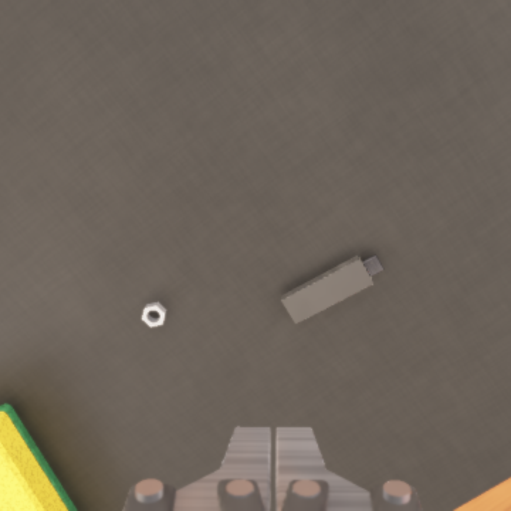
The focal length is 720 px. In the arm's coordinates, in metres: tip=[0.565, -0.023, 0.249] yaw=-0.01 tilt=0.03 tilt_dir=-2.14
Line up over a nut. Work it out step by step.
Nut: pixel (149, 318)
Where the gripper would land: (281, 212)
Error right in the image: about -0.061 m
Error up in the image: about -0.052 m
Image right, in the arm's axes = (cos(yaw), sin(yaw)) = (cos(-0.01), sin(-0.01)) = (1.000, -0.010)
Image up, in the arm's axes = (-sin(yaw), cos(yaw)) = (0.010, 1.000)
Move = error right * image right + error up * image up = -0.061 * (1.000, -0.010) + (-0.052) * (0.010, 1.000) = (-0.062, -0.051) m
Goal = tip + move = (0.565, -0.023) + (-0.062, -0.051) = (0.503, -0.074) m
Distance to move = sqrt((-0.062)^2 + (-0.051)^2) = 0.080 m
Lined up already (within 0.02 m)? 0.080 >= 0.02, so no
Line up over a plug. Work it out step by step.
Plug: pixel (331, 287)
Where the gripper would land: (281, 212)
Error right in the image: about 0.022 m
Error up in the image: about -0.034 m
Image right, in the arm's axes = (cos(yaw), sin(yaw)) = (cos(-0.01), sin(-0.01)) = (1.000, -0.010)
Image up, in the arm's axes = (-sin(yaw), cos(yaw)) = (0.010, 1.000)
Move = error right * image right + error up * image up = 0.022 * (1.000, -0.010) + (-0.034) * (0.010, 1.000) = (0.022, -0.034) m
Goal = tip + move = (0.565, -0.023) + (0.022, -0.034) = (0.587, -0.057) m
Distance to move = sqrt(0.022^2 + (-0.034)^2) = 0.040 m
Lined up already (within 0.02 m)? 0.040 >= 0.02, so no
